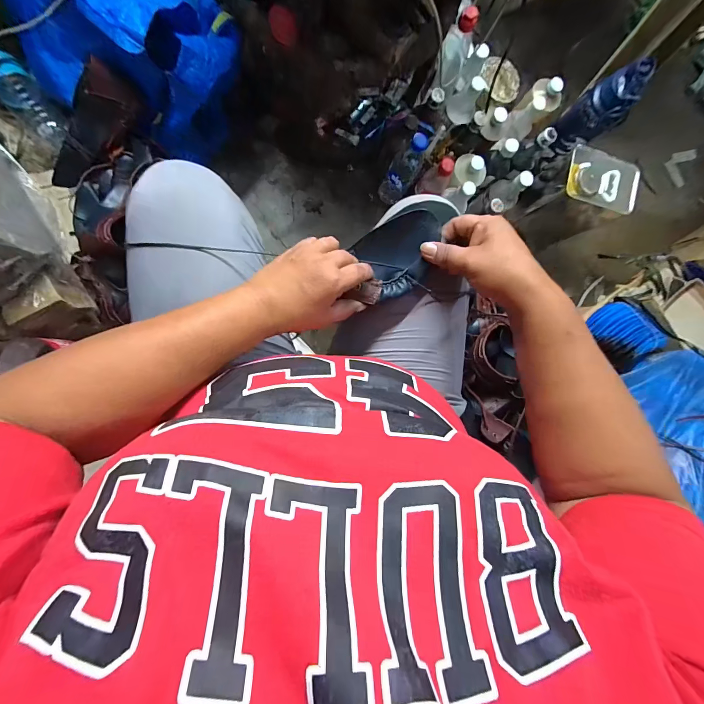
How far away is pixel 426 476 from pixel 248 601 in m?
0.098

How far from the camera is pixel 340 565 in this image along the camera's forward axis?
0.145m

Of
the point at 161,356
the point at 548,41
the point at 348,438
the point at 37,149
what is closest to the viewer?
the point at 348,438

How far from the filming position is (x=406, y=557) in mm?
153

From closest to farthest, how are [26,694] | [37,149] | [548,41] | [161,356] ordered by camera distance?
[26,694], [161,356], [37,149], [548,41]

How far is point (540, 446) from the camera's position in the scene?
0.301m

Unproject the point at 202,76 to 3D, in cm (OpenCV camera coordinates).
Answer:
(-24.0, -44.2, 52.3)

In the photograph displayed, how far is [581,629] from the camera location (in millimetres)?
145

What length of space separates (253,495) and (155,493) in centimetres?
4.4

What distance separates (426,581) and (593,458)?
0.199 m

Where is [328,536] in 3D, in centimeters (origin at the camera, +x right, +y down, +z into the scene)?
(-1.1, 8.6, 15.3)

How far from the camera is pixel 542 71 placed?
0.879 metres

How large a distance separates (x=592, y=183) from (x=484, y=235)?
0.550 m

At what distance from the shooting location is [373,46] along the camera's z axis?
0.517 metres

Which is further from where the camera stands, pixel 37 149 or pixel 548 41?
pixel 548 41

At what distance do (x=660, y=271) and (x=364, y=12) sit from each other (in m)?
0.830

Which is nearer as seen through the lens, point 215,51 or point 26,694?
point 26,694

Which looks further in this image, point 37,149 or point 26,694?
point 37,149

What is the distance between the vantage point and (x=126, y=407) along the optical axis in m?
0.236

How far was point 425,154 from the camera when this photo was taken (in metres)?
0.698

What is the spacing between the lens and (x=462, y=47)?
2.221 feet

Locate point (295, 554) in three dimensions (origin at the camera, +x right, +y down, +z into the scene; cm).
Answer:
(-2.5, 8.9, 14.4)

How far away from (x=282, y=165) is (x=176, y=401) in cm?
71.1
